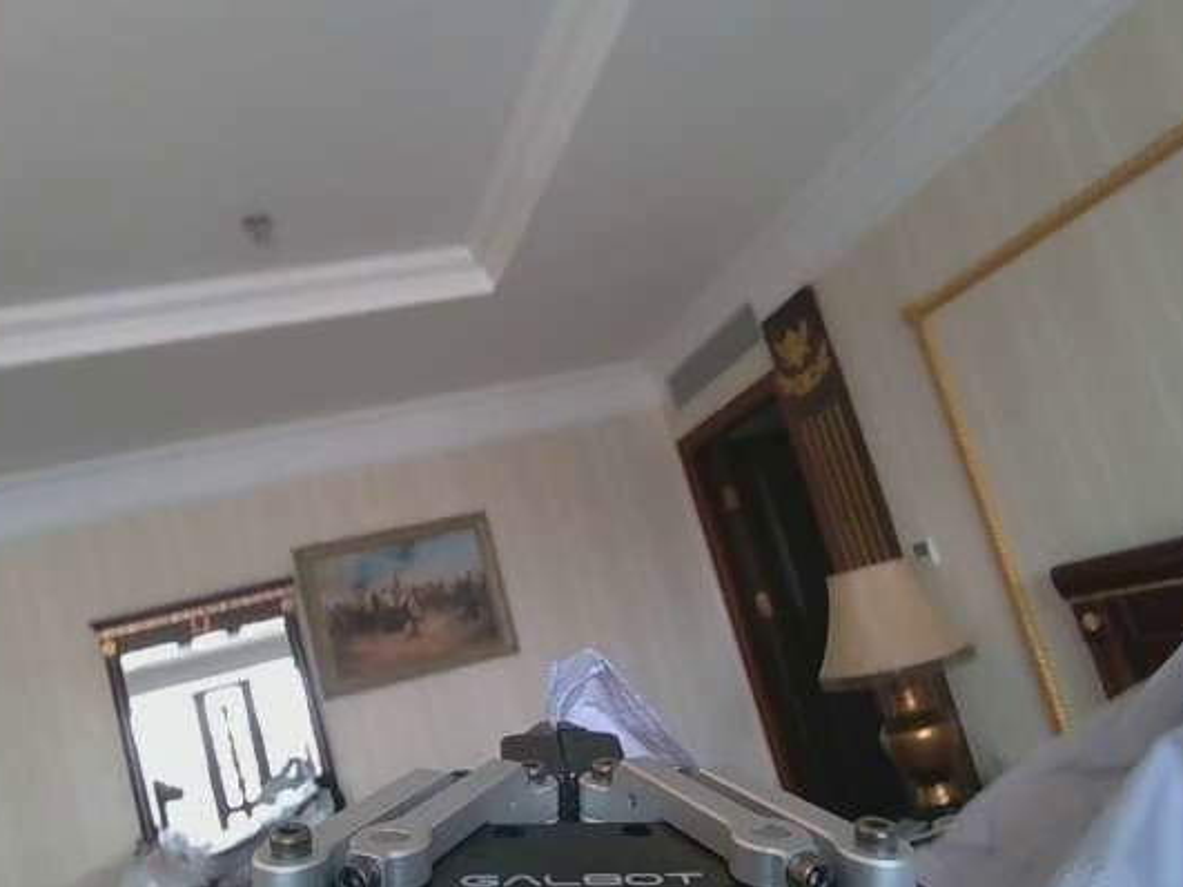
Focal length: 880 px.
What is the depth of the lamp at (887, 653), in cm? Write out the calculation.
Physical span ≈ 61.7 cm
Endpoints: (832, 575), (960, 755)
Span in the image = √((960 − 832)² + (755 − 575)²) = 221 px
Distance from the camera = focal length × physical span / span in the image = 880 × 61.7 / 221 = 245.7 cm
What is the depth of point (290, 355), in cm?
291.0
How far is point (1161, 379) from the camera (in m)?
1.896
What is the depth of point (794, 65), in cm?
207.4
